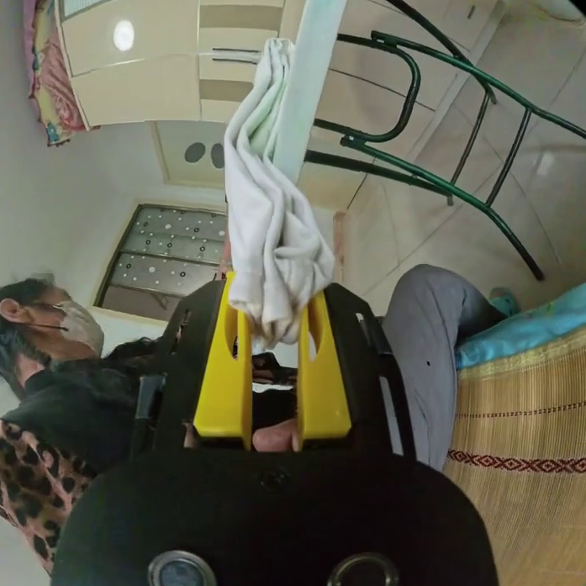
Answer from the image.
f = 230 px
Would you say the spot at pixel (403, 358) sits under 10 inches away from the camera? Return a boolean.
false

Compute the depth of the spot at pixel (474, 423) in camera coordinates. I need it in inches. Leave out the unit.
11.4

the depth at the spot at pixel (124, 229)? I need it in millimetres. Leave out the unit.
2744

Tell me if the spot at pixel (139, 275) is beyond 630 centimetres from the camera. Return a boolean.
false

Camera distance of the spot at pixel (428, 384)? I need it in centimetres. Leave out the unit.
35.2

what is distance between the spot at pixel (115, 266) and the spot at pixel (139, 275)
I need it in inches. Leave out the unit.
17.4

